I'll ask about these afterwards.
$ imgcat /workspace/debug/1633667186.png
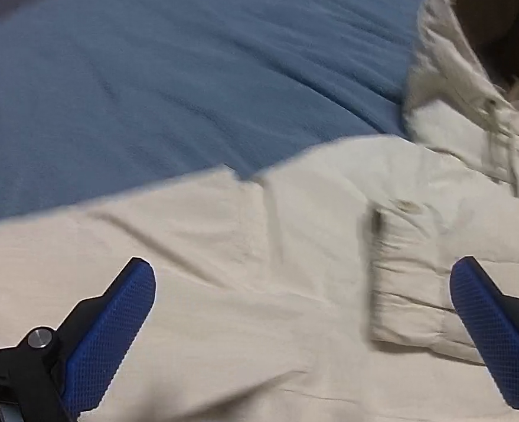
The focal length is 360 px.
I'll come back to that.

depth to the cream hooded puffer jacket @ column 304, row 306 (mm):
233
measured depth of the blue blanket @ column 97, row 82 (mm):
459
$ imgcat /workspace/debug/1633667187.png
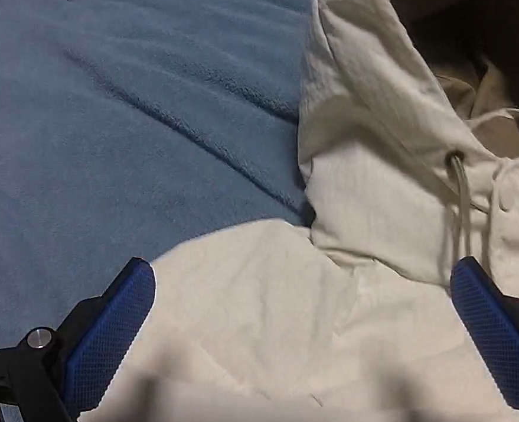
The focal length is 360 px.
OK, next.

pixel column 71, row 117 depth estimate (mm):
278
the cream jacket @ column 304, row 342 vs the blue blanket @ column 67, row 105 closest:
cream jacket
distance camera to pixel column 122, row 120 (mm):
277
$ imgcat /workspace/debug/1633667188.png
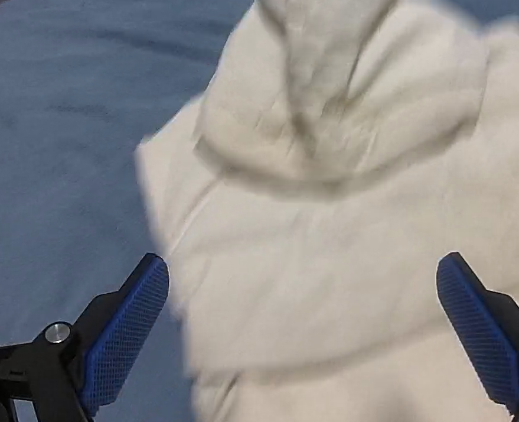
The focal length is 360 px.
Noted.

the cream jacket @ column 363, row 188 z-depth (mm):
257
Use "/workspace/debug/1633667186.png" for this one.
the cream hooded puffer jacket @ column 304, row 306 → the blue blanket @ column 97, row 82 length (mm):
421
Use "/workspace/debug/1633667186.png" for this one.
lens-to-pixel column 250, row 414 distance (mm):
187
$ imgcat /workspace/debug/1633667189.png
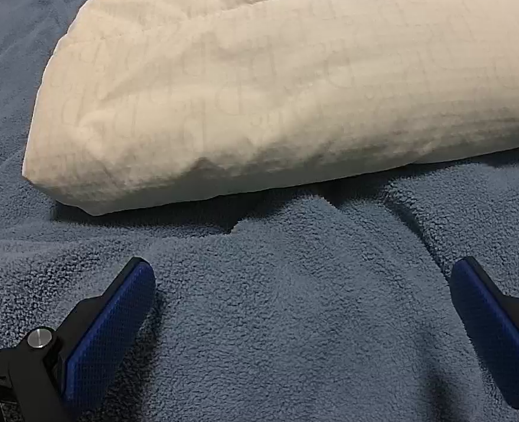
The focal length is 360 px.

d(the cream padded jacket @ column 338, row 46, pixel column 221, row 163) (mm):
86
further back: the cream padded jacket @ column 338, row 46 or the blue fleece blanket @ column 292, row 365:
cream padded jacket
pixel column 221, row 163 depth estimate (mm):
177
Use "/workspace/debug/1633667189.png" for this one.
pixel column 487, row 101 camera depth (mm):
161
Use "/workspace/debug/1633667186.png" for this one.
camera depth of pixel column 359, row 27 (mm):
560
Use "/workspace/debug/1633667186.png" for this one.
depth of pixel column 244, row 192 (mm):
319
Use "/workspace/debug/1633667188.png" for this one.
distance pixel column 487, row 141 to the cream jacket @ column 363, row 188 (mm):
125
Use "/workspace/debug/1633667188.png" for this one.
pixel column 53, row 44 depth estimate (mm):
503
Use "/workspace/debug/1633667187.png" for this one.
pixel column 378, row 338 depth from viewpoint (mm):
175
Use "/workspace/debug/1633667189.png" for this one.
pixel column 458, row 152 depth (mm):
178
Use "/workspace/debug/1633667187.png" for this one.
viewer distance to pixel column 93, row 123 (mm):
275
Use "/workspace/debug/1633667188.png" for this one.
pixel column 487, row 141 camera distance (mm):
263
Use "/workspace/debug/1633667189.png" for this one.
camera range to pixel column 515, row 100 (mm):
160
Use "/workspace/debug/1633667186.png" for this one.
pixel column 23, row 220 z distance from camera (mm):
296
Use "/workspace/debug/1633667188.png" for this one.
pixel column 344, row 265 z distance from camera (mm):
234
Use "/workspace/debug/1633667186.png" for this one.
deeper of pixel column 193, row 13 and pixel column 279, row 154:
pixel column 193, row 13
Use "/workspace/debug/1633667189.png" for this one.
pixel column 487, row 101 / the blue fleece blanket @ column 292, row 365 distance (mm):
166
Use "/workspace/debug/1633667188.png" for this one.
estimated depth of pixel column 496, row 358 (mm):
65
